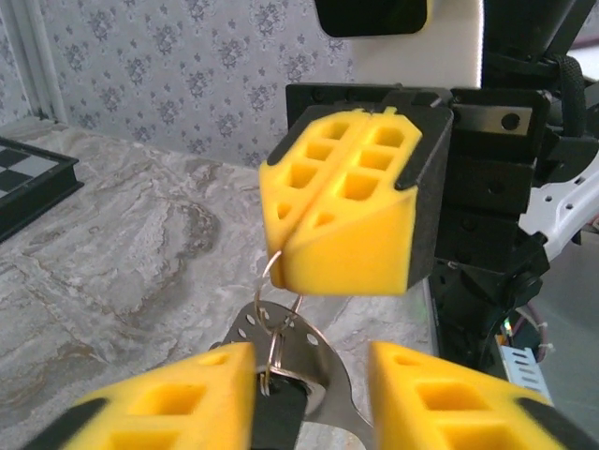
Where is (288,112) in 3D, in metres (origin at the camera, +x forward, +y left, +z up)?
(0.161, 0.007, 0.049)

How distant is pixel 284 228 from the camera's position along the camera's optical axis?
9.5cm

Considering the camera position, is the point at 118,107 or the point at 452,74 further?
the point at 118,107

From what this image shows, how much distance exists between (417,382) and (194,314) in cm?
36.4

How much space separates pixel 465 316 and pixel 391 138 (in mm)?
362

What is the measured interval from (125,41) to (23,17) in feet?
0.553

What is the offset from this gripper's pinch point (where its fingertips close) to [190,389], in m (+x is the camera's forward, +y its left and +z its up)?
(-0.023, 0.023, 0.004)

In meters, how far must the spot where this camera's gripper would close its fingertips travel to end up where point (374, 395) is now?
0.017

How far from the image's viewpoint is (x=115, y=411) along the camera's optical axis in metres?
0.061

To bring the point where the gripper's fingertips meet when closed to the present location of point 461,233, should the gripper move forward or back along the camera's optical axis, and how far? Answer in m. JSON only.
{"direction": "forward", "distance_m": 0.051}

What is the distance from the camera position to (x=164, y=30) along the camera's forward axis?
61.8cm

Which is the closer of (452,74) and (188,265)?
(452,74)

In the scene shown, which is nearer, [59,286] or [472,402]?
[472,402]

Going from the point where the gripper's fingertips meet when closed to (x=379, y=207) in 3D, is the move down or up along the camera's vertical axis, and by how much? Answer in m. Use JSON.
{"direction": "up", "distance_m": 0.039}

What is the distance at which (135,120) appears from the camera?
72.5 cm

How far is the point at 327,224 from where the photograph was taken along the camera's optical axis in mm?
93

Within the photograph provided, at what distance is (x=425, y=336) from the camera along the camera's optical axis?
1.409ft

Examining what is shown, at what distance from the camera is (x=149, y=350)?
0.357 meters

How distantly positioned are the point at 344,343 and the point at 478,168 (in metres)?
0.307

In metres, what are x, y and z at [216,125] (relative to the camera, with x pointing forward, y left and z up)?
(0.704, 0.168, 0.192)

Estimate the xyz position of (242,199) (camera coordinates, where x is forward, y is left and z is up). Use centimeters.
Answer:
(57.6, 9.6, 4.1)

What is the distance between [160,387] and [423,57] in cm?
13.3

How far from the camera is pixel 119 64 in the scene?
663mm

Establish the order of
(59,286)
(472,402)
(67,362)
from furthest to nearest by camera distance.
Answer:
(59,286), (67,362), (472,402)

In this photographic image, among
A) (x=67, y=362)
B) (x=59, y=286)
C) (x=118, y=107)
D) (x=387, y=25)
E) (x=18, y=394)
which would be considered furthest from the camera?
(x=118, y=107)

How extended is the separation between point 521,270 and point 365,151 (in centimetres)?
31.8

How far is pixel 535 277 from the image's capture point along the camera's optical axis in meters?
0.356
